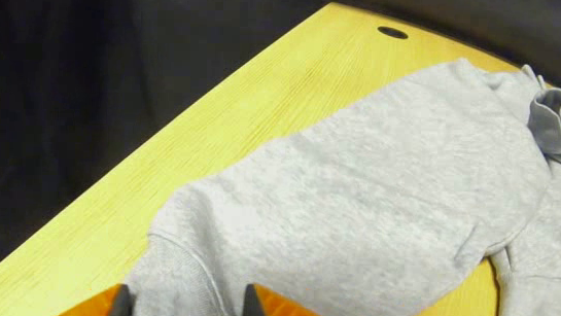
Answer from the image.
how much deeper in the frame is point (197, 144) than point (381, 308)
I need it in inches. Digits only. 3
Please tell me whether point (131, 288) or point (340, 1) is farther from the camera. point (340, 1)
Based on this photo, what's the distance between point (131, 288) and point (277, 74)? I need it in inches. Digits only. 10
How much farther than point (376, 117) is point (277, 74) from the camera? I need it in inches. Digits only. 2
